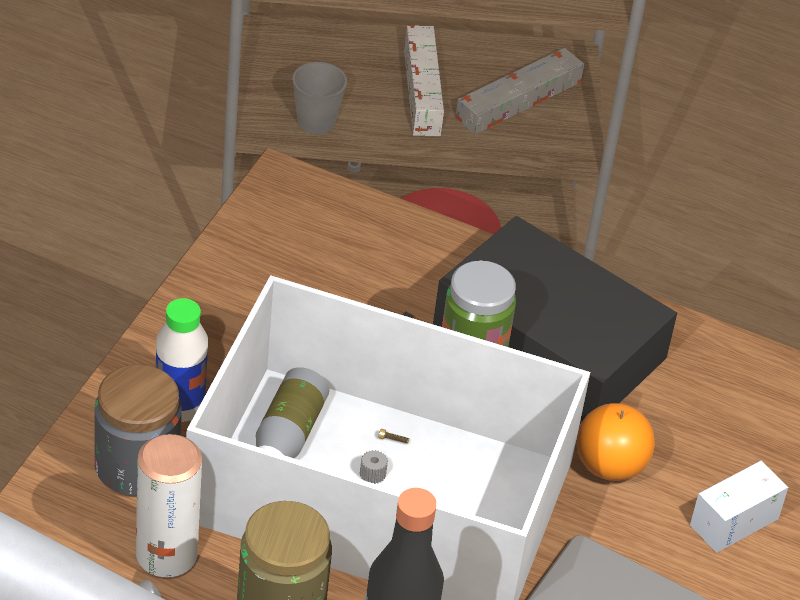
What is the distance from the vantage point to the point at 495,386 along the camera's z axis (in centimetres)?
224.3

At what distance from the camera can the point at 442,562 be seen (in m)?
2.120

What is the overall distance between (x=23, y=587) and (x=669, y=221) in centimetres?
227.2

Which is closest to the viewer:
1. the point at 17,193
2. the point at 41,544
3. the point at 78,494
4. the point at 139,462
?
the point at 41,544

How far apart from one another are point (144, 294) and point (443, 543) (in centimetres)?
156.5

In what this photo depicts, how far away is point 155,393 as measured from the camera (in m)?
2.165

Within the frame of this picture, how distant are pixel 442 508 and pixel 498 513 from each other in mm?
164

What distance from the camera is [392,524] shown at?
2108mm

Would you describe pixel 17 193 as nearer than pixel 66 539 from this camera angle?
No

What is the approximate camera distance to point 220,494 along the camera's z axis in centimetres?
215.6

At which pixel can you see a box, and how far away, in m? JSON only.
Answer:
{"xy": [575, 312], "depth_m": 2.328}

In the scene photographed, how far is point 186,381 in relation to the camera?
7.344ft

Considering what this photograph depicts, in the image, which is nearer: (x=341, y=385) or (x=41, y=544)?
(x=41, y=544)

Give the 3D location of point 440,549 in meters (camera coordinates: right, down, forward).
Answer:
(0.034, 0.210, 2.109)

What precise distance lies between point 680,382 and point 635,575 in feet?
0.826

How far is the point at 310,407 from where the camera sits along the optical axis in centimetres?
225.0

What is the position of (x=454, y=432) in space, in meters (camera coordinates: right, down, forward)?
(0.050, 0.121, 2.293)

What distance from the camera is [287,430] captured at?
222.1 centimetres
